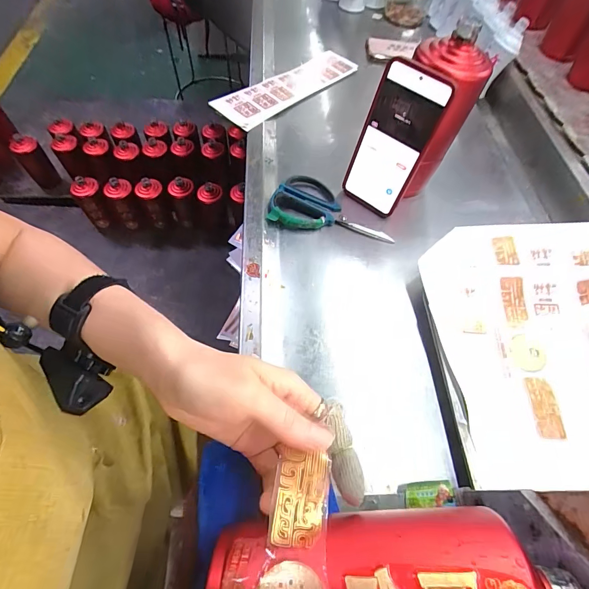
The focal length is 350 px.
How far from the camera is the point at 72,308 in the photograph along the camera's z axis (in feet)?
0.89

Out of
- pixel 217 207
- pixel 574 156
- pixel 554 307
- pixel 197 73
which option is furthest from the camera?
pixel 197 73

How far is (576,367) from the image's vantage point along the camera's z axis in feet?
1.22

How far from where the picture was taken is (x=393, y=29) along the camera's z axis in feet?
2.78

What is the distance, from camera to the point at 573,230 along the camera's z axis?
1.408 feet

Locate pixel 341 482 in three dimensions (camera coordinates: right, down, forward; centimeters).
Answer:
(3.0, 12.0, 22.2)

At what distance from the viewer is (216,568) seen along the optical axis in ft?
0.66

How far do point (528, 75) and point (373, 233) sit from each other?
1.762 feet

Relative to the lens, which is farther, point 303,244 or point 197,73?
point 197,73

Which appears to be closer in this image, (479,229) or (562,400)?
(562,400)

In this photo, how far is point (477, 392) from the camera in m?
0.35

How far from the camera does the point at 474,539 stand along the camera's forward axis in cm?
18.4

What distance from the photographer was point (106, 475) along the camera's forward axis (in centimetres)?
27.7

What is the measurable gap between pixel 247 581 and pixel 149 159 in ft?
4.00

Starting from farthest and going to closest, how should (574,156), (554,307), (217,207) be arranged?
(217,207) > (574,156) > (554,307)

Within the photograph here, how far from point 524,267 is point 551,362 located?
0.11 metres

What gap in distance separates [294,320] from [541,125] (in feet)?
1.76

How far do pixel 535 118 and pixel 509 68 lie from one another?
0.17 metres

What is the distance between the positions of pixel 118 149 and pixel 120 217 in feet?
0.75

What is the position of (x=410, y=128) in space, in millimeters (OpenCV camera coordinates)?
(133, -190, 397)

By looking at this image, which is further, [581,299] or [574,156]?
[574,156]

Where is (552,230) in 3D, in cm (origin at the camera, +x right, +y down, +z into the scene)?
(31.8, -7.9, 42.8)

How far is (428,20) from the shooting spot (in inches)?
33.58
